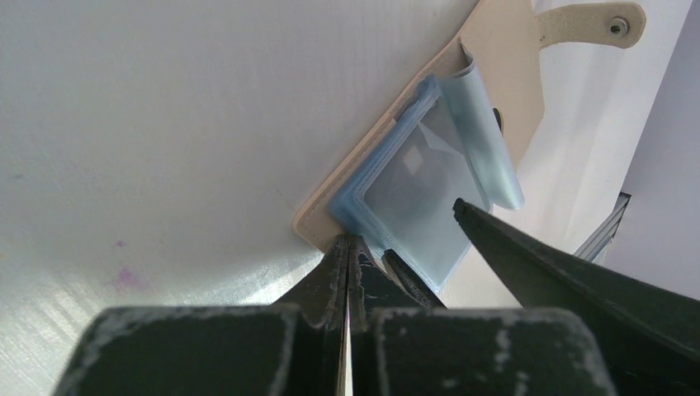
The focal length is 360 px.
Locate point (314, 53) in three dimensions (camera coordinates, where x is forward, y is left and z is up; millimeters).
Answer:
(112, 12, 47)

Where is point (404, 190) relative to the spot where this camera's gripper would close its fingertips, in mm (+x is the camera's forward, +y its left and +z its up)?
(1, -24, 21)

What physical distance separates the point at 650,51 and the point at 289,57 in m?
0.416

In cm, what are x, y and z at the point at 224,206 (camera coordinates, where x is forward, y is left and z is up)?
(11.2, 4.0, -0.2)

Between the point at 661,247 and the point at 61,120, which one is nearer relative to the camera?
the point at 61,120

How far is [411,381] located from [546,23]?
0.724 feet

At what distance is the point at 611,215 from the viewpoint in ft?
1.776

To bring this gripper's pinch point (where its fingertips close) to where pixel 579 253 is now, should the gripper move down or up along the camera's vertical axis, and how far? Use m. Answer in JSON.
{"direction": "down", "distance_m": 0.055}

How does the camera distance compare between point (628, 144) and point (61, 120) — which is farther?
point (628, 144)

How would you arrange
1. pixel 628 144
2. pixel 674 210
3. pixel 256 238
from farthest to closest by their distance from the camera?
pixel 674 210, pixel 628 144, pixel 256 238

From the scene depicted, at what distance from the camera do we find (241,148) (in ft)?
0.355

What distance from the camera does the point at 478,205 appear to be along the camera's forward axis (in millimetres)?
188

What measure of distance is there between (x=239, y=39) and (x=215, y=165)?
36mm

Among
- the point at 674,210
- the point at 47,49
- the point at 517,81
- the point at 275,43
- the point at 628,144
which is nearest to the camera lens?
the point at 47,49

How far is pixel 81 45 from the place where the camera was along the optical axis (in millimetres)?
75

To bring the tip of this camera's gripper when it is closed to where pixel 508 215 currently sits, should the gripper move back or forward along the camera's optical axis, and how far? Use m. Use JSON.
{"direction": "forward", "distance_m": 0.118}

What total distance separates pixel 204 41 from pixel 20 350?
0.300 feet

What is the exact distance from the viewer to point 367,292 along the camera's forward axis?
8.6cm

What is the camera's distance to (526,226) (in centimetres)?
30.3

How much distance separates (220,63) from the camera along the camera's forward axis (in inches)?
3.75

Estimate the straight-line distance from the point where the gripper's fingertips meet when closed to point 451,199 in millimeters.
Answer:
58

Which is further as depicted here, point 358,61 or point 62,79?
point 358,61

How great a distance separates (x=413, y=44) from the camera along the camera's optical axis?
139mm

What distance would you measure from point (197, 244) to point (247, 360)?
0.089 metres

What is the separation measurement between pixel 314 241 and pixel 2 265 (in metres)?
0.089

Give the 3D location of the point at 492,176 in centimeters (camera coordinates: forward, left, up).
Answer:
(17.9, -7.1, 1.2)

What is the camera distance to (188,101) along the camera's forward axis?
94 mm
